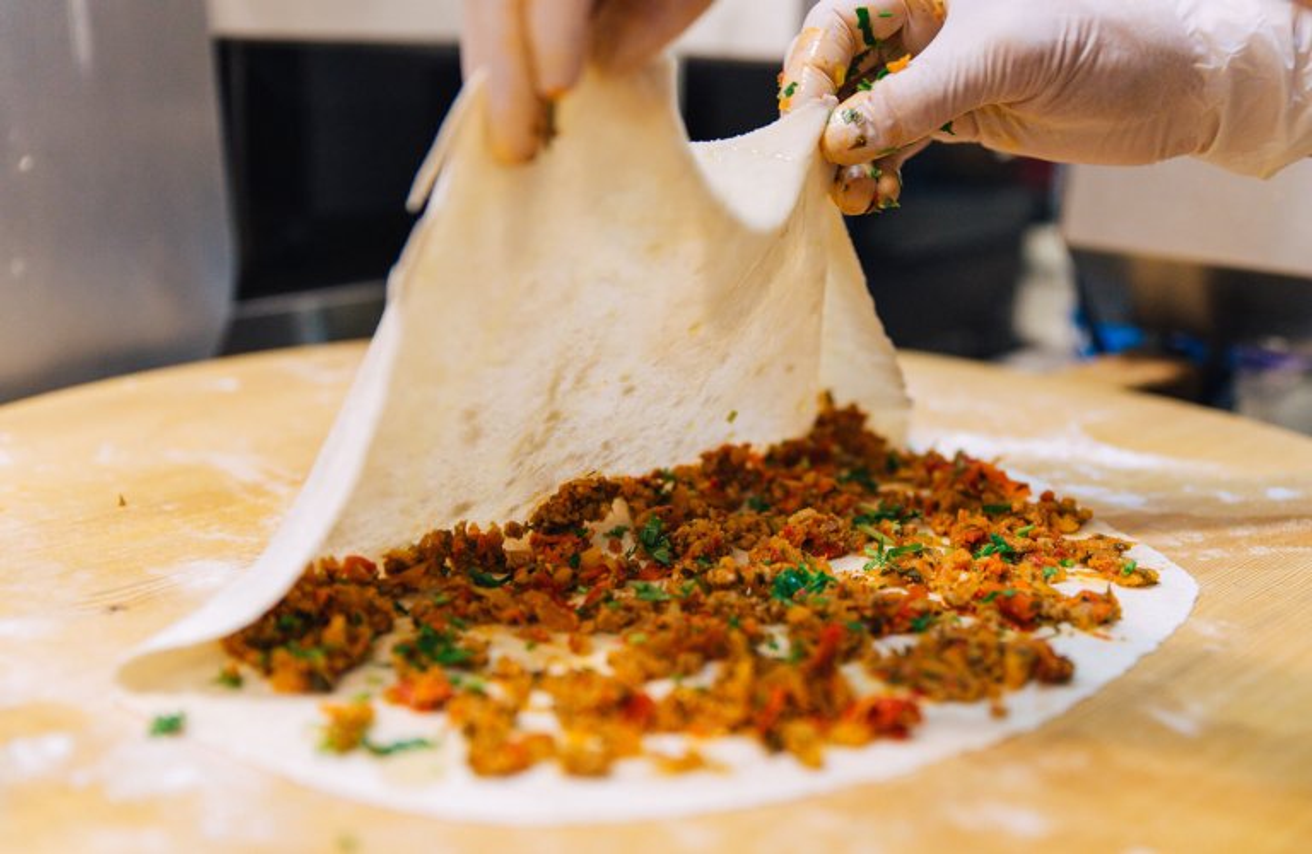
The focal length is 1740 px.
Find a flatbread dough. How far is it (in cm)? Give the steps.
Pixel: (573, 391)
Opposite edges: (231, 750), (829, 169)
Span in the image = √((829 - 231)² + (750 - 169)²) = 834 px
Real span ≈ 29.0 cm
Depth = focal length · real span / span in the image = 1740 · 29.0 / 834 = 60.5 cm
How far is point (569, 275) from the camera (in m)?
0.609
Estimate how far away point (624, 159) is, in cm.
60.1
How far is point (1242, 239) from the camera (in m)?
0.900
